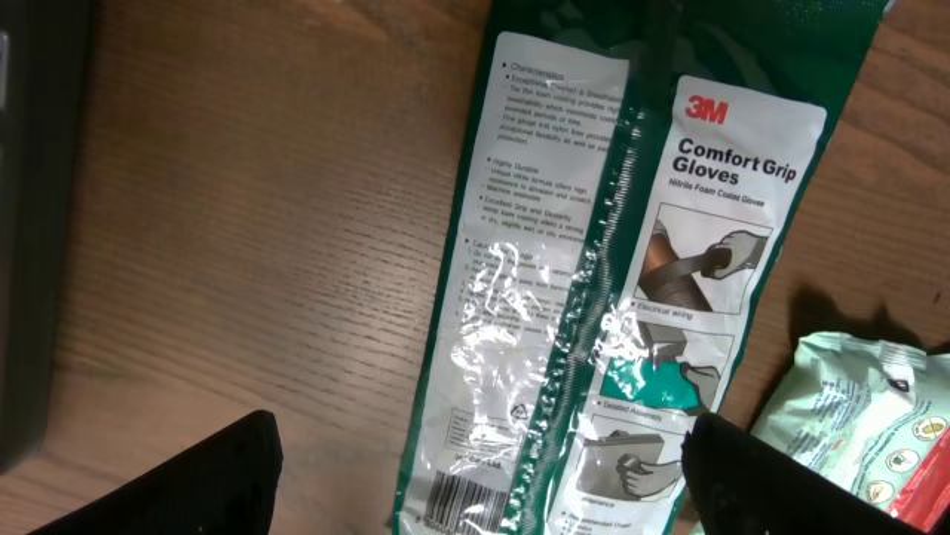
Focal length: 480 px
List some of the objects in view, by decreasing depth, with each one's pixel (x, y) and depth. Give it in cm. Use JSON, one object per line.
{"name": "green snack packet", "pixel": [872, 418], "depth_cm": 19.9}
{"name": "green glove package", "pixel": [634, 176], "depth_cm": 18.3}
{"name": "black plastic object", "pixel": [43, 43], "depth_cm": 16.8}

